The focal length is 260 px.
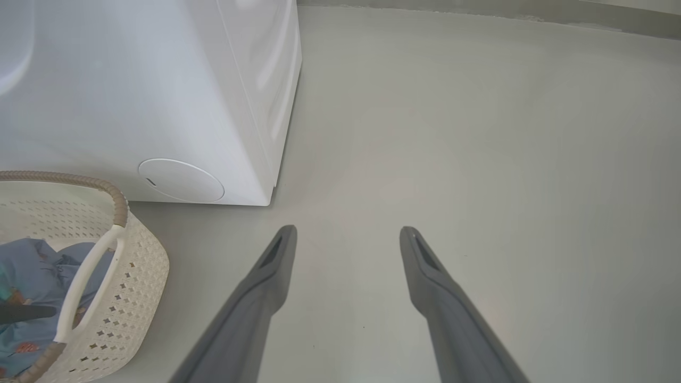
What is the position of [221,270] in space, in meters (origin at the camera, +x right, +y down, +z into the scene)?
(-0.174, 0.087, 0.390)

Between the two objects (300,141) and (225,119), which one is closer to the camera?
(225,119)

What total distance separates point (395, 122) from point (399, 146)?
70 mm

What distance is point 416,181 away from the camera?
480 millimetres

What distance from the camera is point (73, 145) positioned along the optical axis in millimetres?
307

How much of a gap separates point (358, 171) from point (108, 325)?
0.406 m

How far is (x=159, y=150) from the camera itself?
0.311 metres

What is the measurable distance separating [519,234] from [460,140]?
0.219m

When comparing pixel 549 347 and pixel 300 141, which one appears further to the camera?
pixel 300 141

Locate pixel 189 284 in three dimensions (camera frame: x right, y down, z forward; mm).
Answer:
(-216, 105, 379)

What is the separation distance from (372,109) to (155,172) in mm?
430

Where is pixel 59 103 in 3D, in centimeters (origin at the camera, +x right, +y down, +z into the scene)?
(-28.3, -11.0, 25.3)

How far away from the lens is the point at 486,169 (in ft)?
1.634

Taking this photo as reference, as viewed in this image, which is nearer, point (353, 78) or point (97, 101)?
point (97, 101)

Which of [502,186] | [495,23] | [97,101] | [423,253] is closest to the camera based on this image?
[423,253]

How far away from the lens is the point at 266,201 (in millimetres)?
415

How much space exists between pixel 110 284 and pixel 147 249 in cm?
7.0

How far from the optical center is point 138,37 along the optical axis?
19.6 cm

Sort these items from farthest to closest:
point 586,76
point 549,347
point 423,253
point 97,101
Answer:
1. point 586,76
2. point 549,347
3. point 97,101
4. point 423,253

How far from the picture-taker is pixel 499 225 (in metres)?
0.438

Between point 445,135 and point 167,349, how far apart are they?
1.947ft

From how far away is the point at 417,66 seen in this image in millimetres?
668

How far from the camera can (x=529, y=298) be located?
377mm
